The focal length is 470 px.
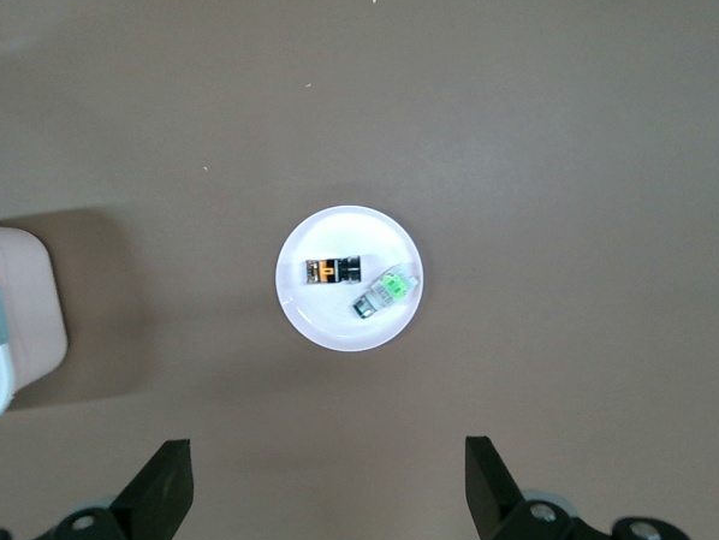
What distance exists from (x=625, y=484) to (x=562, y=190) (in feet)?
1.310

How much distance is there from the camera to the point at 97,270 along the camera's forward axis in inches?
24.20

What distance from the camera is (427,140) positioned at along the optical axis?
1.903 ft

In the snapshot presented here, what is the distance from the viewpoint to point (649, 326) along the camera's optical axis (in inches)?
23.21

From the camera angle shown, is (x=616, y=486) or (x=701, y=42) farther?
(x=616, y=486)

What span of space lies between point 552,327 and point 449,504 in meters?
0.277

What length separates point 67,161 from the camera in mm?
602

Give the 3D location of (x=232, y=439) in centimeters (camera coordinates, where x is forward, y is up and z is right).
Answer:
(62.9, -23.2, -17.3)

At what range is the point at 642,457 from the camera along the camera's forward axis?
606mm

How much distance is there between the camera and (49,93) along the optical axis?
1.952ft

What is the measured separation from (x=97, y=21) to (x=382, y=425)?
2.078 feet

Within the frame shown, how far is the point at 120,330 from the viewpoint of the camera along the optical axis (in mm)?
622

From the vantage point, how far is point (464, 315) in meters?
0.599

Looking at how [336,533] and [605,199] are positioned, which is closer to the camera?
[605,199]

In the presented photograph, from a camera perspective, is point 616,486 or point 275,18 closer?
point 275,18

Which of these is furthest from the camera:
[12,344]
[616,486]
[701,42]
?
[616,486]

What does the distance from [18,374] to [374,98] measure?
0.518 metres

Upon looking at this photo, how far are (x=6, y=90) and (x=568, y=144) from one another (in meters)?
0.716

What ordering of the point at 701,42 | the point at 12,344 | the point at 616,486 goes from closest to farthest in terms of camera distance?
the point at 12,344 < the point at 701,42 < the point at 616,486

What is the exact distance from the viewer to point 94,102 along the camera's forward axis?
1.948 feet

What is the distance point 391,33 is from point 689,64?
36.0 centimetres

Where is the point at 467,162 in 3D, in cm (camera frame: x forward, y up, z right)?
(58.1, 13.3, 13.4)

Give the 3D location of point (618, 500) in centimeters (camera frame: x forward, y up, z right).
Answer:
(61.4, -31.0, 34.7)
